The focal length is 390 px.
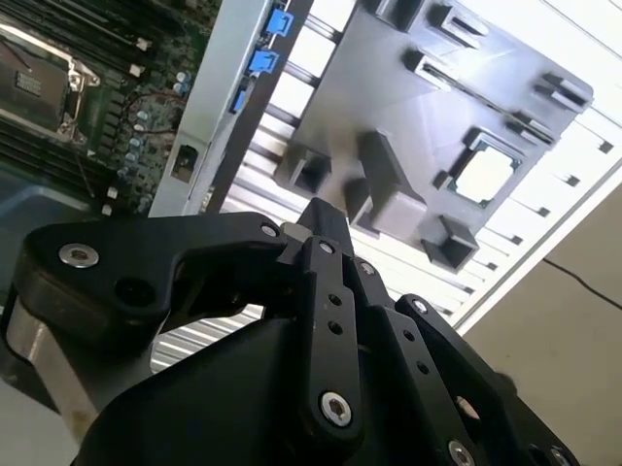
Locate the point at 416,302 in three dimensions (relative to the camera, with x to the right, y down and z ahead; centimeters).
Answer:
(3.2, 2.1, 11.7)

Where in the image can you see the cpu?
(483,175)

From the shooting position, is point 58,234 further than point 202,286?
No

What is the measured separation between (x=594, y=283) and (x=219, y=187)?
1.64 metres

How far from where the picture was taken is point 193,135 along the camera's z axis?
0.18 m

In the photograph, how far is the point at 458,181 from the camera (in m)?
0.36

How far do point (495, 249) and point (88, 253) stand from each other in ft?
1.42

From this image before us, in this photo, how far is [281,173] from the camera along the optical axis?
375 mm

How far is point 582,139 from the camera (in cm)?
36.1

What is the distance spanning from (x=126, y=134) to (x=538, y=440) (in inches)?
13.93

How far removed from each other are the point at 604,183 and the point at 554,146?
10.0cm

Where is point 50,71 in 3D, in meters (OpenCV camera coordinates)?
(-0.210, -0.130, 0.307)

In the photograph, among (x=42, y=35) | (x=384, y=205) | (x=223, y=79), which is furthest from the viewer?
(x=42, y=35)

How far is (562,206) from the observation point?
0.40m

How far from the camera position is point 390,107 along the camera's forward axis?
34.0cm

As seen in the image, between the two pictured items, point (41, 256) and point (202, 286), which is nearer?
point (41, 256)

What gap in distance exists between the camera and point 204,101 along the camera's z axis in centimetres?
17.7

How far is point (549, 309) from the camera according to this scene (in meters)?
1.55
